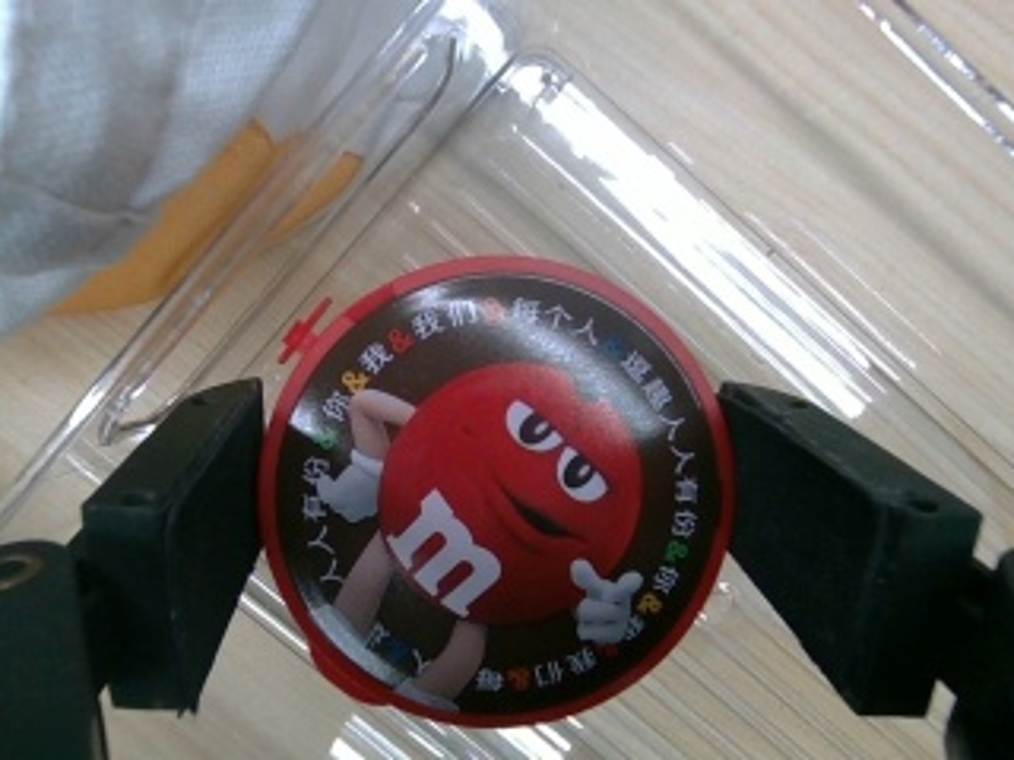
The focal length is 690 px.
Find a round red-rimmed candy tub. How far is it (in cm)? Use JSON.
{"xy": [492, 482], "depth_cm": 7.5}
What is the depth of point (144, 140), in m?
0.072
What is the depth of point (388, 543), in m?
0.076
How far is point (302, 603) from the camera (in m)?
0.078
